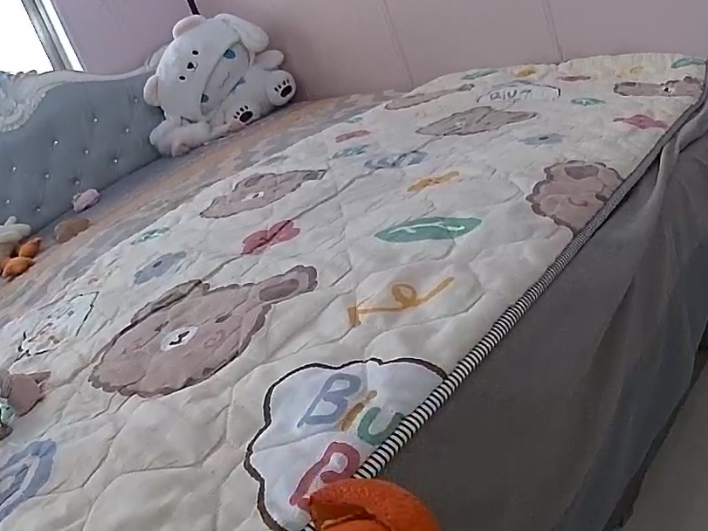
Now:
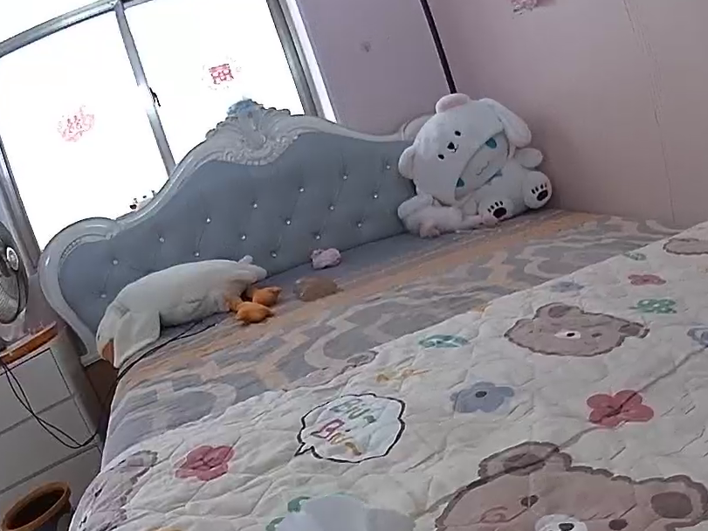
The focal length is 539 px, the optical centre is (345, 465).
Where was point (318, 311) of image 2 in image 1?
[69, 247]
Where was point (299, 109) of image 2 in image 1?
[46, 67]
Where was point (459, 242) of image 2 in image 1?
[204, 152]
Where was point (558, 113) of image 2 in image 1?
[292, 13]
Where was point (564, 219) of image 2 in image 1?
[305, 108]
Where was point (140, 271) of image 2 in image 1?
out of view
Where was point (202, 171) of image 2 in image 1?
out of view
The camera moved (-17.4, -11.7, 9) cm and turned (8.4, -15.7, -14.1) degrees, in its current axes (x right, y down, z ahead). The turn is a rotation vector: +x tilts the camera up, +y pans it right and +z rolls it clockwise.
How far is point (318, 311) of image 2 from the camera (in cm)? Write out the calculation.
In image 1: (69, 247)
Lens distortion: too large to triangulate
Depth ≈ 143.3 cm
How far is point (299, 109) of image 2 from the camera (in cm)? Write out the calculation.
In image 1: (46, 67)
Lens distortion: too large to triangulate
Depth ≈ 212.2 cm
